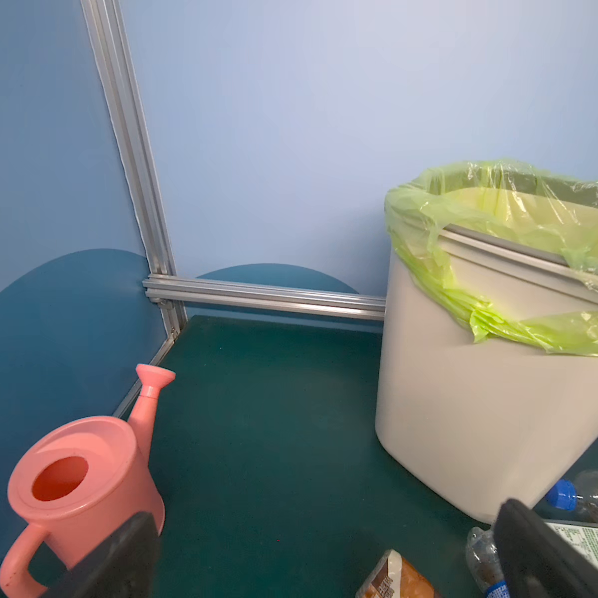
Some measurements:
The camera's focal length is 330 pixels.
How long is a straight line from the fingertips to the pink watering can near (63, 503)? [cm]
26.5
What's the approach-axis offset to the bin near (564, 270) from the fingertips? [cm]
13.0
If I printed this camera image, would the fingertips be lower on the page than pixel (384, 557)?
no
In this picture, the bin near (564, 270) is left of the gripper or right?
right
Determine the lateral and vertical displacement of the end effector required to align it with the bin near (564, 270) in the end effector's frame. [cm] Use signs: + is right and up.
14.8, 2.8
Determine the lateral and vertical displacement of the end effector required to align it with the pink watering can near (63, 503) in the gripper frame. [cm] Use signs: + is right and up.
-19.5, -13.7
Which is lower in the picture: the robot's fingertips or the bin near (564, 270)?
the robot's fingertips
